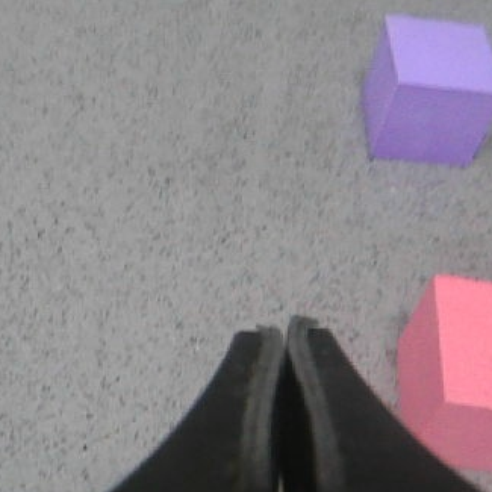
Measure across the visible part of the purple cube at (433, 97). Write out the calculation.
True span ≈ 8.1 cm
Edges: (427, 161), (441, 22)
Span in the image = √((441 − 427)² + (161 − 22)²) = 140 px
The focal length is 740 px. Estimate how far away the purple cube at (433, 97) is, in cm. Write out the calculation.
Distance from the camera = focal length × true span ÷ span in the image = 740 × 8.1 ÷ 140 = 42.8 cm
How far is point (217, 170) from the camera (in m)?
0.41
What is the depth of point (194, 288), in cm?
36.2
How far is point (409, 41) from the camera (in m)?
0.42
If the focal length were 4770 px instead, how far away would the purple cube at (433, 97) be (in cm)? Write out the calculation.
Distance from the camera = focal length × true span ÷ span in the image = 4770 × 8.1 ÷ 140 = 276.0 cm
